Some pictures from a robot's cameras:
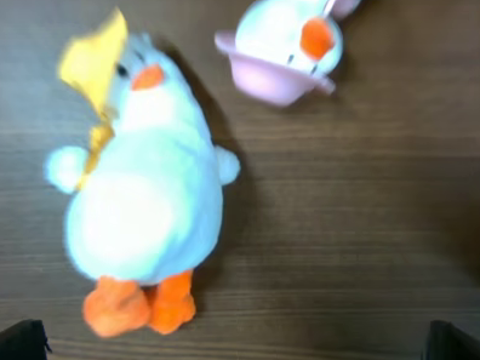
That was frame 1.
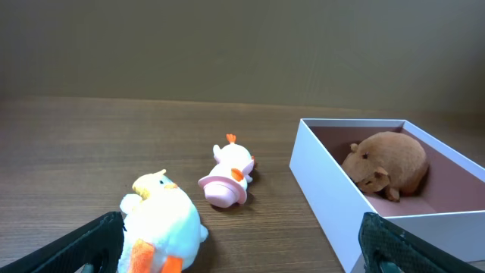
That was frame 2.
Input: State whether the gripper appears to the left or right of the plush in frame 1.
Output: right
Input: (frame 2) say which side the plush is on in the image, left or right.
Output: right
